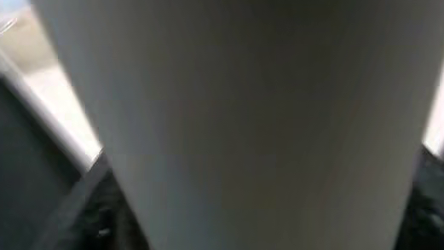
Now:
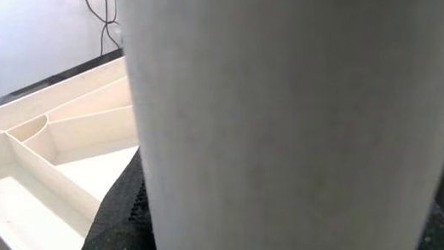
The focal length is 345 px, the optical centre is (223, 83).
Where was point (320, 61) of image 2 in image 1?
out of view
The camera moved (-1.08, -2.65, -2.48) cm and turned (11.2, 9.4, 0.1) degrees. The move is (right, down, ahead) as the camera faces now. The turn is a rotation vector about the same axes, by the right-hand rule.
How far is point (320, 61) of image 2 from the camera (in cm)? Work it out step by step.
In image 1: out of view, so can't triangulate
Estimated depth ≈ 4.4 cm
